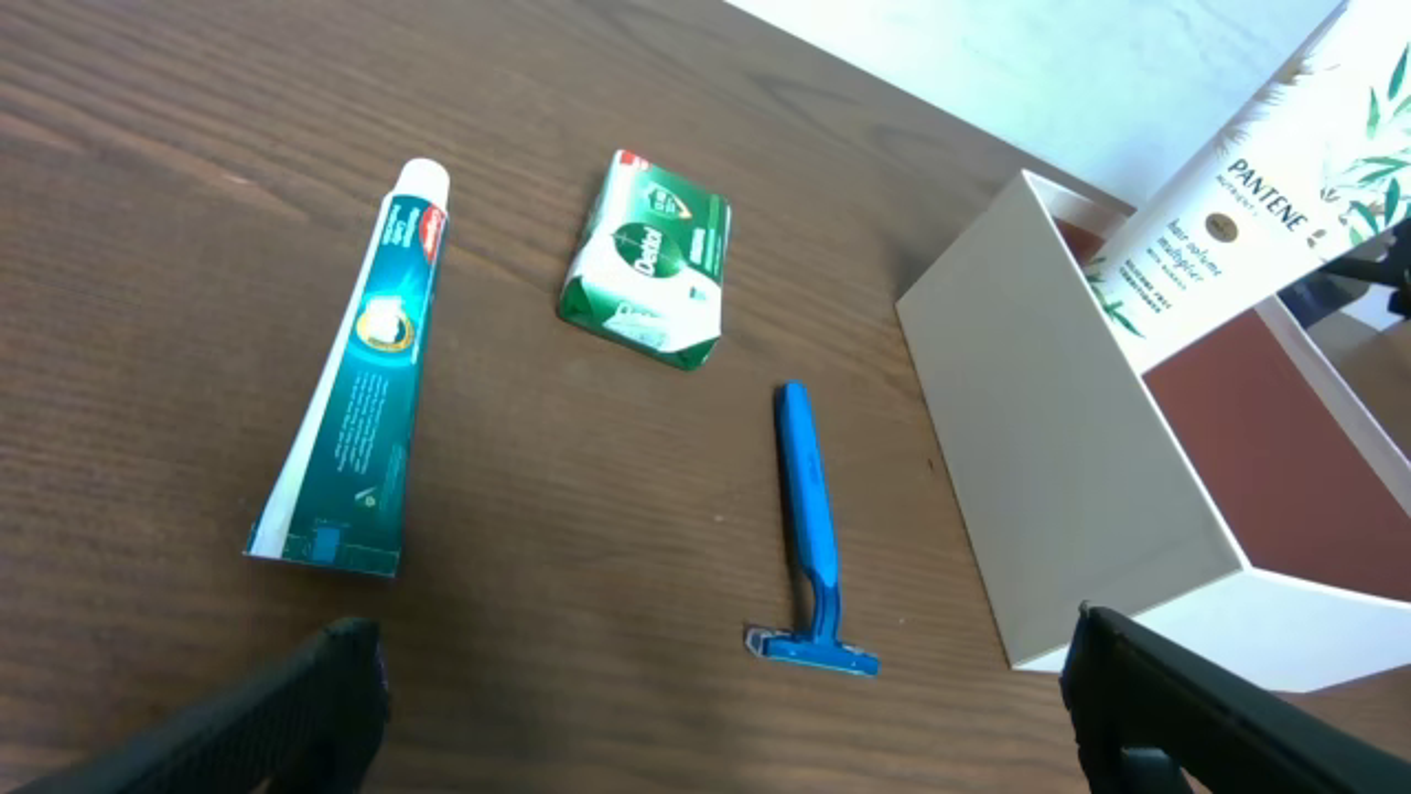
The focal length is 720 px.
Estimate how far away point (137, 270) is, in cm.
20.1
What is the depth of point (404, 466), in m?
0.196
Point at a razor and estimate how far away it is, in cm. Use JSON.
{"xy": [810, 649], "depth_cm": 21.7}
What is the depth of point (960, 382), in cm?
32.0
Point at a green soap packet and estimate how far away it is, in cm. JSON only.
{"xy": [644, 283], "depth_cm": 25.5}
